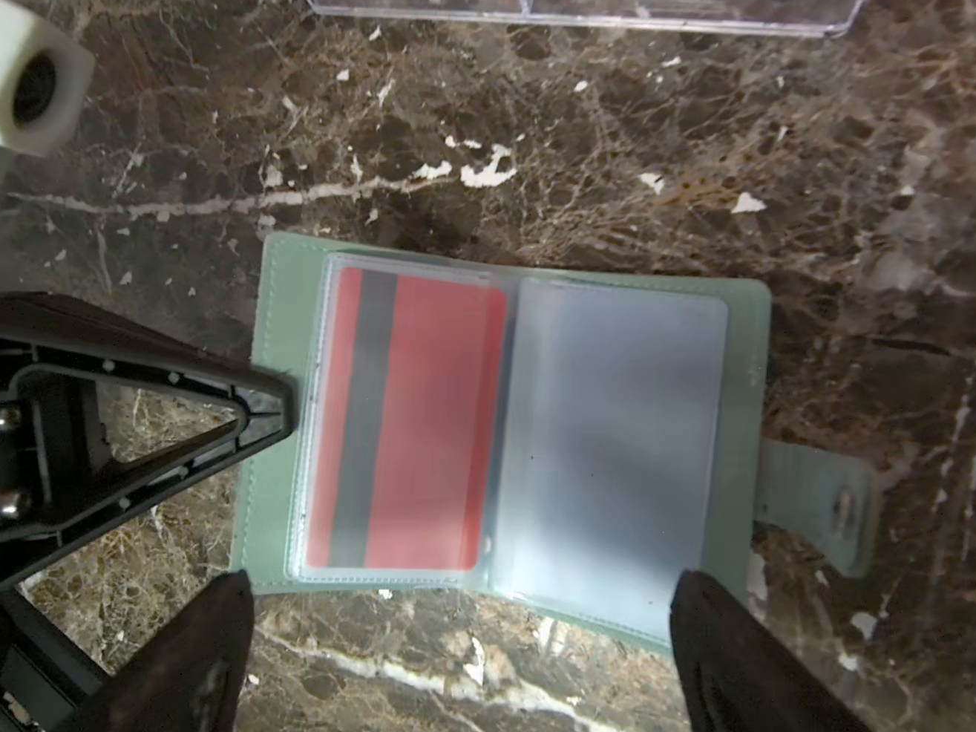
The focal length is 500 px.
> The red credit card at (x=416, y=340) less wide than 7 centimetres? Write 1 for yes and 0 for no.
1
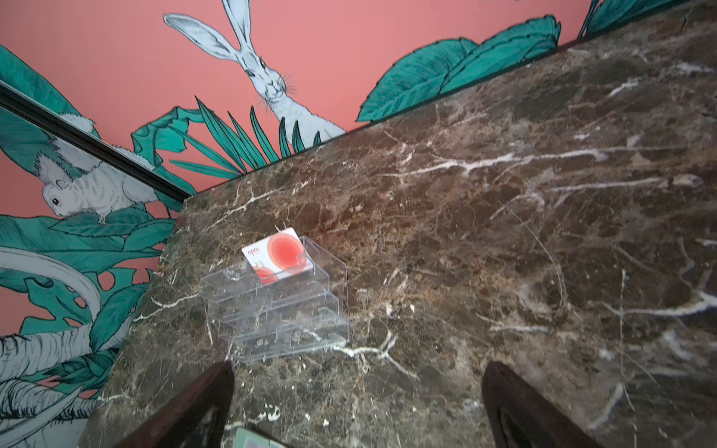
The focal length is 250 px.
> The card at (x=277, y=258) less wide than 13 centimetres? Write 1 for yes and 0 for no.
1
